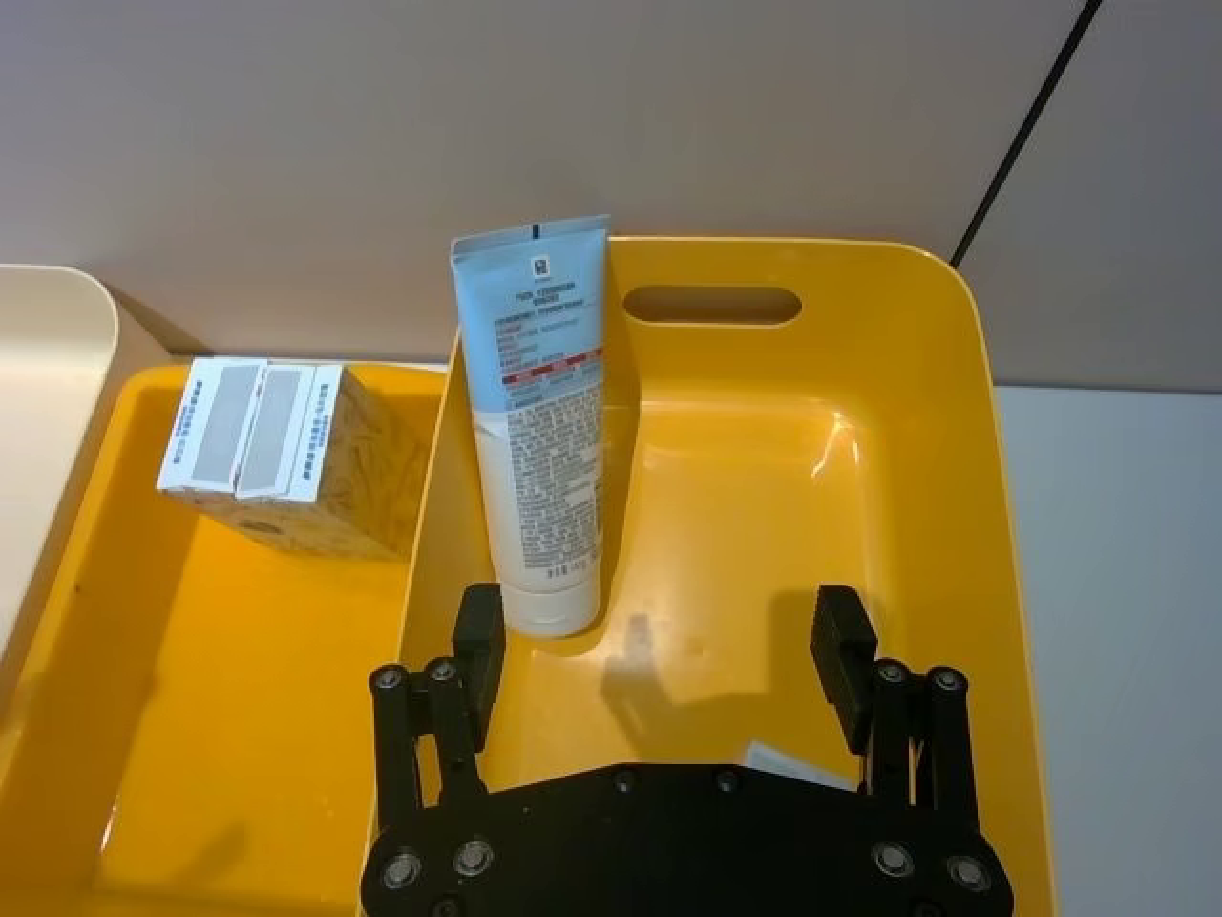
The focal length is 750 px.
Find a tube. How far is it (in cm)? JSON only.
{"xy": [527, 281], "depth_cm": 28.1}
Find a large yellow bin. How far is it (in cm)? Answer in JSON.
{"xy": [791, 453], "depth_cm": 39.4}
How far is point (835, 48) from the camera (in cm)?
22.7
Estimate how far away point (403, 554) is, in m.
0.37
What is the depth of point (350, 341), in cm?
42.2
